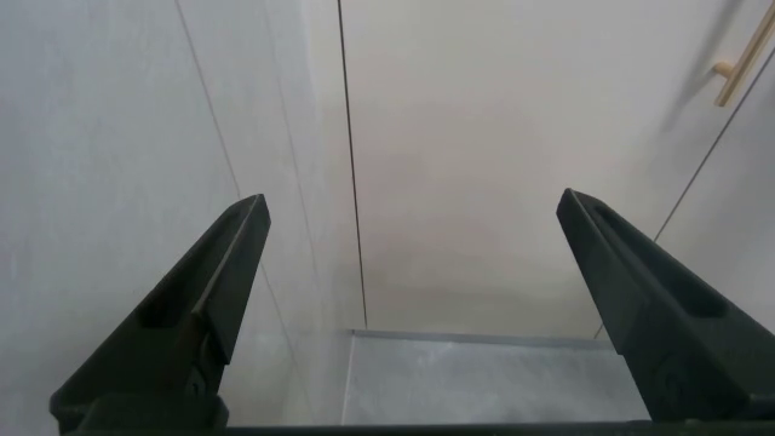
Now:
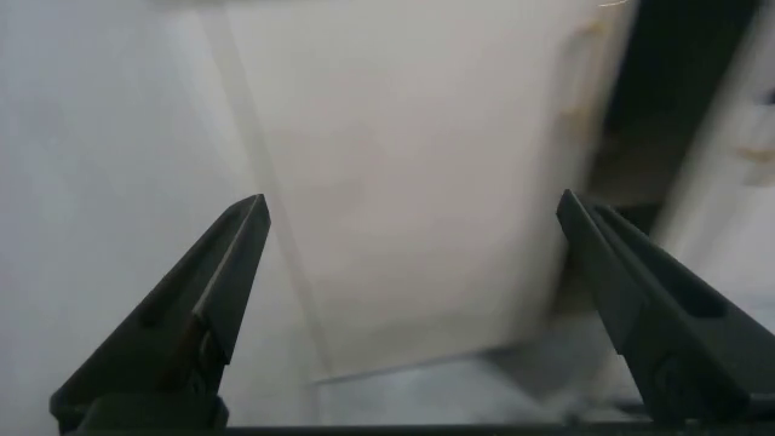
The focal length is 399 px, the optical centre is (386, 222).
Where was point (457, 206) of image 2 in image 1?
[551, 162]
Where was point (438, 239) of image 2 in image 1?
[520, 199]
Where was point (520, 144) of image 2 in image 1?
[648, 98]
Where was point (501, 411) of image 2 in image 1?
[538, 409]
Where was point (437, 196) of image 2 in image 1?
[533, 145]
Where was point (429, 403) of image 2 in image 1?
[461, 383]
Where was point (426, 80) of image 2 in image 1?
out of view
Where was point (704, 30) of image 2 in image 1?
out of view
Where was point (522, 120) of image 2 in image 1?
[662, 65]
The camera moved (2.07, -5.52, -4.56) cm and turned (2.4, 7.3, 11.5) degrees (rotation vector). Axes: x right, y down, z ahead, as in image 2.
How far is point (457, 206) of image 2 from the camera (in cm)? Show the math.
In image 1: (551, 162)
Lens distortion: small
Without the rotation = (551, 162) rotated by (-2.4, -7.3, -11.5) degrees = (481, 156)
Disparity in y = 156 - 206 = -50 px
Pixels from centre = 156 - 222 = -66 px
Depth = (focal length * move down - pixels from centre * move ahead) / disparity = (399 * (-5.52) - (-66) * (-4.56)) / (-50) = (-2202.48 - 300.96) / (-50) = -2503.44 / (-50) = 50.1 cm
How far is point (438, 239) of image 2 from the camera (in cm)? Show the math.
In image 1: (520, 199)
Lens distortion: small
Without the rotation = (520, 199) rotated by (-2.4, -7.3, -11.5) degrees = (460, 196)
Disparity in y = 196 - 239 = -43 px
Pixels from centre = 196 - 222 = -26 px
Depth = (focal length * move down - pixels from centre * move ahead) / disparity = (399 * (-5.52) - (-26) * (-4.56)) / (-43) = (-2202.48 - 118.56) / (-43) = -2321.04 / (-43) = 54.0 cm
